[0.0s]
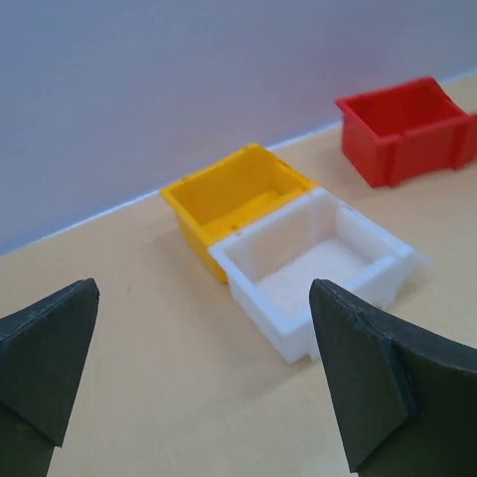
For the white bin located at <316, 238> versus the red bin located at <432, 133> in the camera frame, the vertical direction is down.
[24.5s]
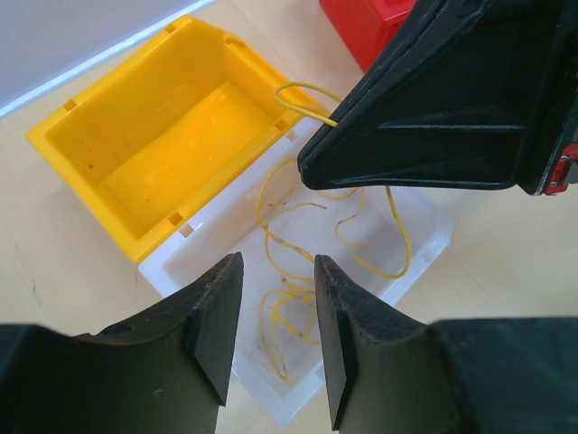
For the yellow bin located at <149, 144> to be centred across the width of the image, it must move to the right.
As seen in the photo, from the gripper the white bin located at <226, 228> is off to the left.
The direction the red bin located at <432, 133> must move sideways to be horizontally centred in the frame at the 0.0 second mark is left.
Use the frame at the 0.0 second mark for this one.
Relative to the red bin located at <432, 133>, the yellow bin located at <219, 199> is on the left in the image.
